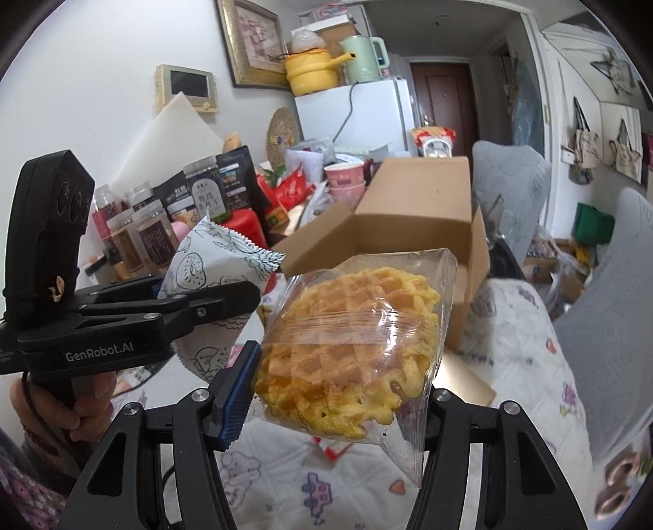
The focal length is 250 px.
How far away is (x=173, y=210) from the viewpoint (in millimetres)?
457

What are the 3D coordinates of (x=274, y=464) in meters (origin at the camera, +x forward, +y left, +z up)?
(0.201, 0.048, -0.190)

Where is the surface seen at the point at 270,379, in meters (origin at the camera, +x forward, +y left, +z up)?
(0.085, 0.018, -0.037)

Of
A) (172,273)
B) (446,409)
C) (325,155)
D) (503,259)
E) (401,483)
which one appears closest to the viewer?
(446,409)

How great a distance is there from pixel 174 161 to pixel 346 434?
25.91 inches

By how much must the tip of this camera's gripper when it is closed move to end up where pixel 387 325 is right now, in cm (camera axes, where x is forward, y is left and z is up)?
(-5.1, -2.0, 2.1)

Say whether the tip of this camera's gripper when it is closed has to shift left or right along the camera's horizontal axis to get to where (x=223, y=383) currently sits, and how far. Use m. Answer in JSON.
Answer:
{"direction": "left", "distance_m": 0.038}

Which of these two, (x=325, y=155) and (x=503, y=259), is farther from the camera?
(x=325, y=155)

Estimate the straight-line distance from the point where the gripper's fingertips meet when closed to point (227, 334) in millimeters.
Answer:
59

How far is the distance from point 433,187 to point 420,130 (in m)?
0.52

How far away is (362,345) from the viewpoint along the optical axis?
0.249ft

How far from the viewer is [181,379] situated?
1.025 ft

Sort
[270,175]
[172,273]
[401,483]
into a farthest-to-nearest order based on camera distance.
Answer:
[270,175], [401,483], [172,273]

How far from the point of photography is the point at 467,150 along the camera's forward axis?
2.93m

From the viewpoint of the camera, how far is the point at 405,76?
2603 millimetres

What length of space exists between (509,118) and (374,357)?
3220 millimetres

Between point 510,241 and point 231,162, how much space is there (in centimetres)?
67.7

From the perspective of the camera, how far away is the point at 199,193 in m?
0.35

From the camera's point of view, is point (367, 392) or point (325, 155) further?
point (325, 155)

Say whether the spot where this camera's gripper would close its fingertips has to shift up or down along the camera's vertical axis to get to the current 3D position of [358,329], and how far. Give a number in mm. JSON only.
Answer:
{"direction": "up", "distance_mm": 20}

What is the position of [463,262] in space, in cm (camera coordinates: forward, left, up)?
(41.7, -26.4, 2.9)

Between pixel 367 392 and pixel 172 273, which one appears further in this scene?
pixel 172 273

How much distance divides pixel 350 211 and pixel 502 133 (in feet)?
9.98

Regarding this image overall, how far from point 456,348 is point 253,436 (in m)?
0.25

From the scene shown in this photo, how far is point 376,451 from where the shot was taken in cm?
19.4

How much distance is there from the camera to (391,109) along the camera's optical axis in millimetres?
847

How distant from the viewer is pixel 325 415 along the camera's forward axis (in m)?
0.07
